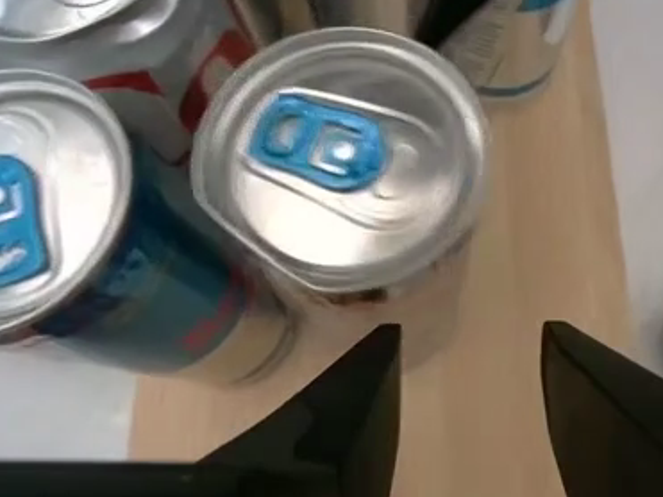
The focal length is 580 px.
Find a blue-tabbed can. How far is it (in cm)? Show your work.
Pixel: (20, 242)
Edges: (58, 341), (93, 95)
Size in pixels = √((93 − 58)² + (341 − 95)²) = 248 px
True size ≈ 4.6 cm
Depth = focal length × true size / size in pixels = 580 × 4.6 / 248 = 10.8 cm
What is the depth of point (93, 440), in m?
0.359
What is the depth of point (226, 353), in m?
0.169
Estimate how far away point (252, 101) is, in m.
0.106
